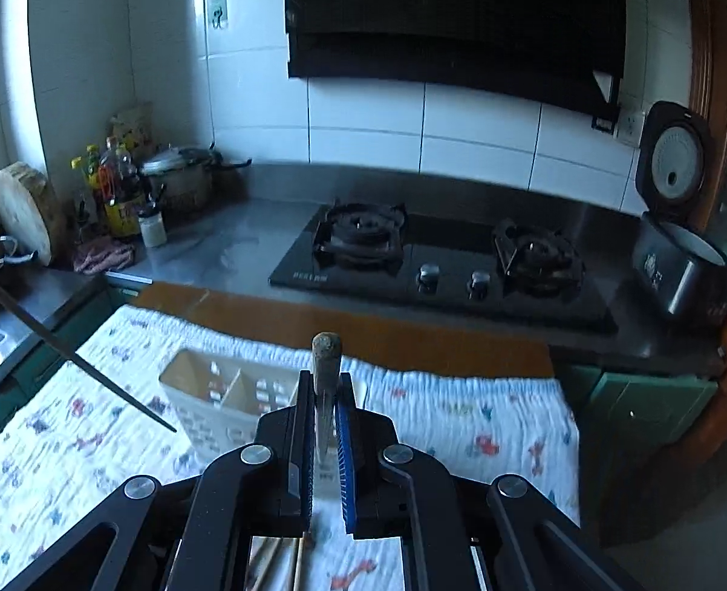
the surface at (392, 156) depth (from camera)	102.5 centimetres.
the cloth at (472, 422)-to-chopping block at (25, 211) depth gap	16.3 centimetres.
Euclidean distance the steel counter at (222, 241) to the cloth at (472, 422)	72.5 centimetres.
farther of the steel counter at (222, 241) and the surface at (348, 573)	The steel counter at (222, 241).
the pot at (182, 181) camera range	94.6 centimetres.
